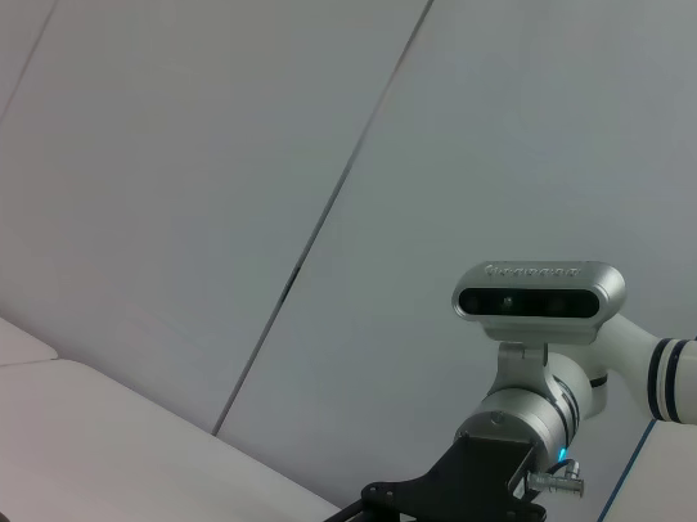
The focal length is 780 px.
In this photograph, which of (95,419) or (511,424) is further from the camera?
(95,419)

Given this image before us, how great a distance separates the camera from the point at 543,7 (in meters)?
0.800

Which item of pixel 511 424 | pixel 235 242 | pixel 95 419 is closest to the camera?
pixel 511 424

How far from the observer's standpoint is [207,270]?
866 mm

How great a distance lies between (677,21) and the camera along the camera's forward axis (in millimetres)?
774

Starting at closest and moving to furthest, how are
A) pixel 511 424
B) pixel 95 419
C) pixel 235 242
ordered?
pixel 511 424 → pixel 95 419 → pixel 235 242

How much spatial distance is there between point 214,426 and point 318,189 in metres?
0.282

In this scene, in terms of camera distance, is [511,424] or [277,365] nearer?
[511,424]

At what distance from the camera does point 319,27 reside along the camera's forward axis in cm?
85.2

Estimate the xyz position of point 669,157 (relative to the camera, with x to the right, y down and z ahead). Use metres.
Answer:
(0.315, -0.102, 0.772)

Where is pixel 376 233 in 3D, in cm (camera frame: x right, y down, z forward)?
(2.9, -2.9, 83.0)

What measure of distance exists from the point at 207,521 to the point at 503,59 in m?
0.527

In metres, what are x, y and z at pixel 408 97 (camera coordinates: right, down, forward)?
(0.063, -0.172, 0.828)

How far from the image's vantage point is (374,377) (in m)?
0.826

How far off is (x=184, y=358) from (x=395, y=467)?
260mm

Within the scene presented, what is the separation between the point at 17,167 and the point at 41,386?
28.4 centimetres

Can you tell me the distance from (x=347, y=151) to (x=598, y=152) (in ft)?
0.842

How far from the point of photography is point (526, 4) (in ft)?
2.638

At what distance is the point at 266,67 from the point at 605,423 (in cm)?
51.6

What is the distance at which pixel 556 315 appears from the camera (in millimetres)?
442

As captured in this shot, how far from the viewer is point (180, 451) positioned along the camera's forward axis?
0.763 metres

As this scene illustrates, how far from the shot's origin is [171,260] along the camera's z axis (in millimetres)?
874
